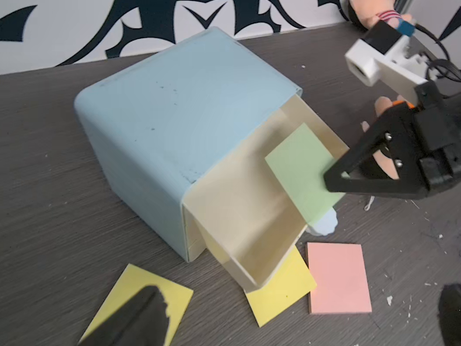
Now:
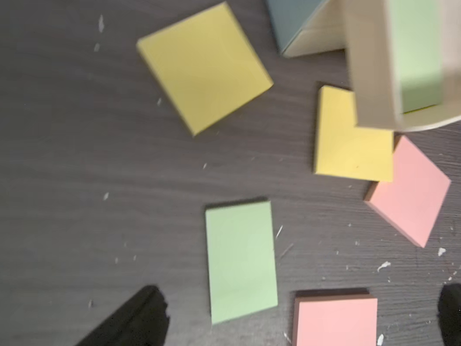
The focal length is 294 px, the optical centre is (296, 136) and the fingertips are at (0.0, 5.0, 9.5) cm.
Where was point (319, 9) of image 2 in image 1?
[186, 236]
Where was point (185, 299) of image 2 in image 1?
out of view
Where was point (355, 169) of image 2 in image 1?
[286, 299]
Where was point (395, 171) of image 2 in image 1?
[315, 275]
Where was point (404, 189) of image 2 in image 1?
[331, 281]
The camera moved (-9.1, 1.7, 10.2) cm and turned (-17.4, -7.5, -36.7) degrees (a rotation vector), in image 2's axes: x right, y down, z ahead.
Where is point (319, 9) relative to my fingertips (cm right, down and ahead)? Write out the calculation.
Same point in image 1: (186, 236)
Lens distortion: small
Without the rotation = (186, 236) rotated by (17.4, 7.5, 36.7) degrees = (219, 79)
Shift in x = 219 − 319 = -100 px
Pixels from centre = 219 − 296 = -77 px
Depth = (focal length × move right − pixels from centre × move ahead) ÷ shift = (294 × (-9.1) − (-77) × 10.2) ÷ (-100) = (-2675.4 − (-785.4)) ÷ (-100) = -1890 ÷ (-100) = 18.9 cm
Right of the camera ≈ 1.5 cm
Down from the camera ≈ -7.7 cm
From the fingertips = (right, down, depth) − fingertips = (1.5, -7.7, 18.9) − (0.0, 5.0, 9.5) = (1.5, -12.7, 9.4) cm
Between the fingers? no
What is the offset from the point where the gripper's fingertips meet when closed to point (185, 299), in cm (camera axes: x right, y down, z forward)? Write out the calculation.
Same point in image 1: out of view, so can't triangulate
Depth ≈ 21.6 cm
Right of the camera ≈ -8.2 cm
Down from the camera ≈ 11.3 cm
From the fingertips = (right, down, depth) − fingertips = (-8.2, 11.3, 21.6) − (0.0, 5.0, 9.5) = (-8.2, 6.3, 12.1) cm
Between the fingers? no
